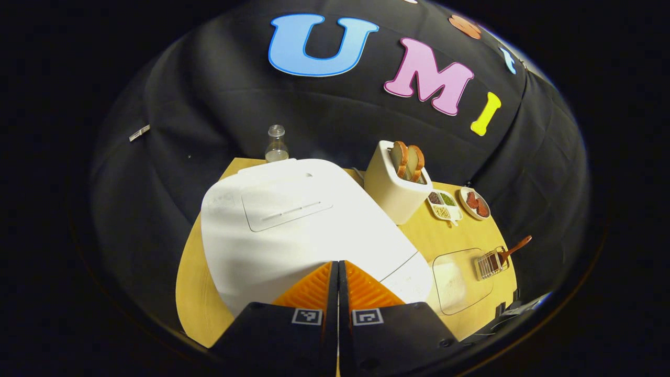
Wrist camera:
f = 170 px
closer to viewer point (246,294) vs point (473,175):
point (246,294)
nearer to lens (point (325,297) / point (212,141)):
point (325,297)
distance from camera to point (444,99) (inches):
17
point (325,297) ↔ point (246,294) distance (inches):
3
